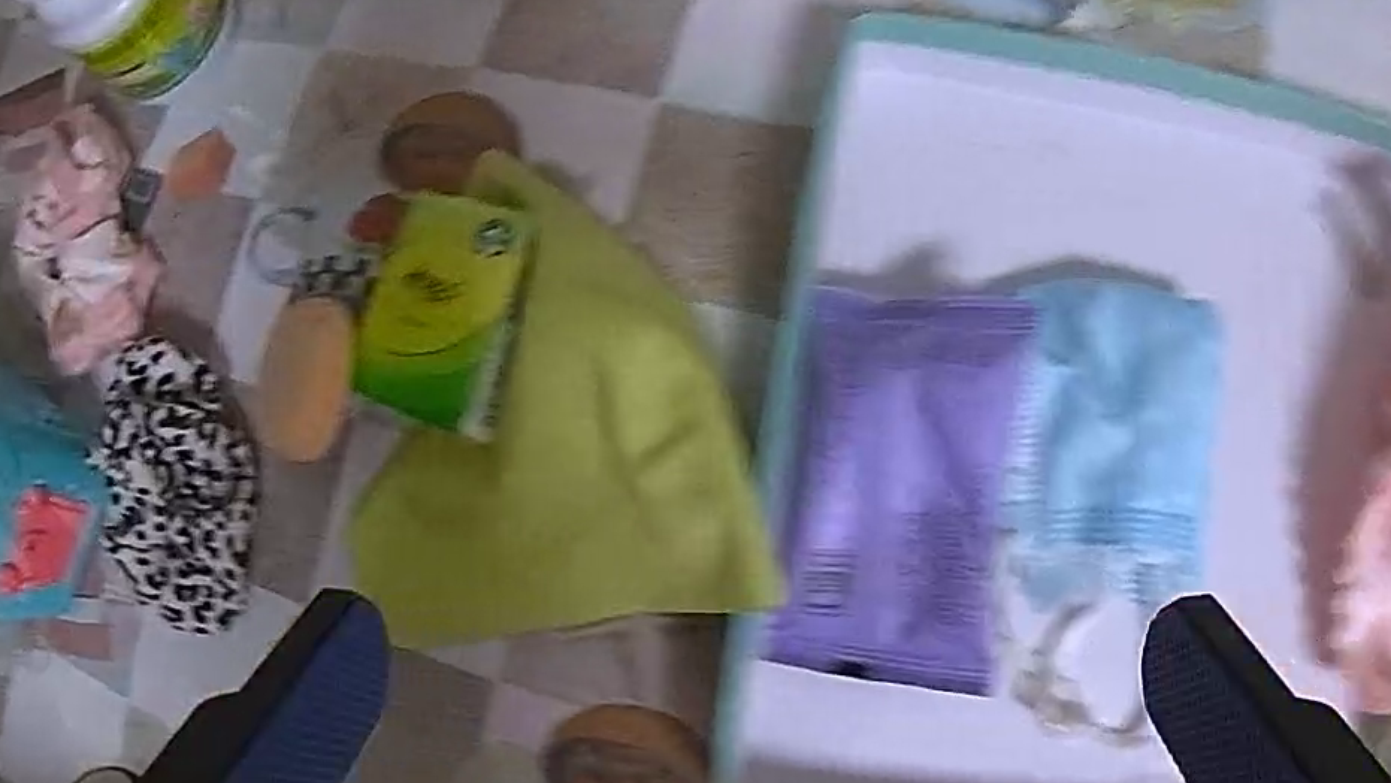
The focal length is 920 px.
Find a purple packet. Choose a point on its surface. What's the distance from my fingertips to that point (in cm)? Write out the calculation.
Where the fingertips would meet: at (764, 580), depth ≈ 12.9 cm
Purple packet: at (910, 386), depth ≈ 22.5 cm
Ahead = object depth − fingertip depth = 22.5 − 12.9 = 9.6 cm
Right of the fingertips ≈ 3.7 cm
Down from the fingertips ≈ -2.2 cm
Total distance = √(ahead² + right² + down²) = √(9.6² + 3.7² + (-2.2)²) = 10.5 cm
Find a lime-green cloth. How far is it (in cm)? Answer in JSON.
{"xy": [604, 501], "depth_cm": 24.3}
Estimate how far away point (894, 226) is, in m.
0.271
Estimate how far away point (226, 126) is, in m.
0.298
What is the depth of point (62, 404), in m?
0.275
